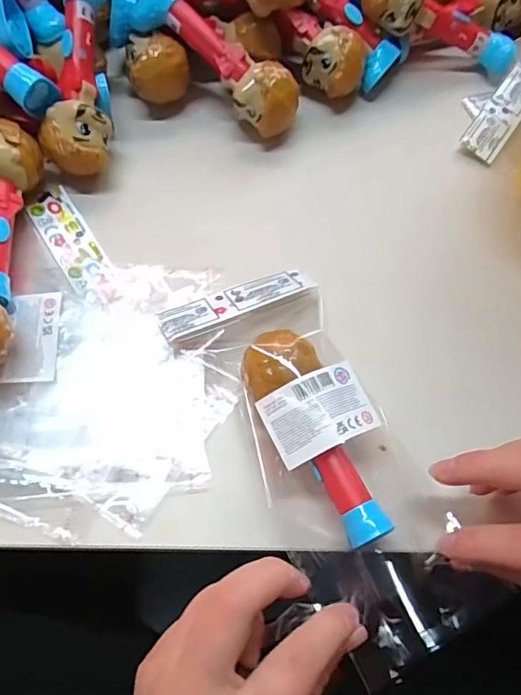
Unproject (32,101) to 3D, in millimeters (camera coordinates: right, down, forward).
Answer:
(-142, -153, 336)

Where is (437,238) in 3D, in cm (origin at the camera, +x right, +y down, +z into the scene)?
(13.2, -8.0, 38.7)

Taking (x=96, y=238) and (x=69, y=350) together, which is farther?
(x=96, y=238)

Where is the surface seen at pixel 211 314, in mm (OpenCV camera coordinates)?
(-30, -19, 315)

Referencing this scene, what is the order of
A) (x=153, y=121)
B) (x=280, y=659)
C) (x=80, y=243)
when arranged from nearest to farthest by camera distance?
(x=280, y=659) < (x=80, y=243) < (x=153, y=121)

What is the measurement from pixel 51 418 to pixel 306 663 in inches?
7.43

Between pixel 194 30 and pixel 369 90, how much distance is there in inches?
5.45

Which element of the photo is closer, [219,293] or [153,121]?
[219,293]

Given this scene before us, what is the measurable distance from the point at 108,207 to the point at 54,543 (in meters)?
0.222

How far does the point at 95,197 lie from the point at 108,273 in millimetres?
65

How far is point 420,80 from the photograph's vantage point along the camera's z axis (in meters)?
0.439

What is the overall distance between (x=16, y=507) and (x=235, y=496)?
0.115m

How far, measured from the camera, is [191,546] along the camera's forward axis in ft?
0.894

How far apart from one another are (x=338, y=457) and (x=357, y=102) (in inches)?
11.78

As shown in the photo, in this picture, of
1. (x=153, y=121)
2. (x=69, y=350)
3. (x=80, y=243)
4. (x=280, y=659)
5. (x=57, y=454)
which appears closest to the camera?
(x=280, y=659)

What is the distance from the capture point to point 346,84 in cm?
39.5

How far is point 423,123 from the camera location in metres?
0.414

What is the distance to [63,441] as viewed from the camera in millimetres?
290

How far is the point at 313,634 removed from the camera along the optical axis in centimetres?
20.8

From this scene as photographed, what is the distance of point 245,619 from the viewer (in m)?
0.199

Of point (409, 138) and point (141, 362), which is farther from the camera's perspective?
point (409, 138)

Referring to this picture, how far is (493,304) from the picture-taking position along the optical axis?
381 millimetres

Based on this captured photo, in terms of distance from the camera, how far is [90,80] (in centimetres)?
35.9
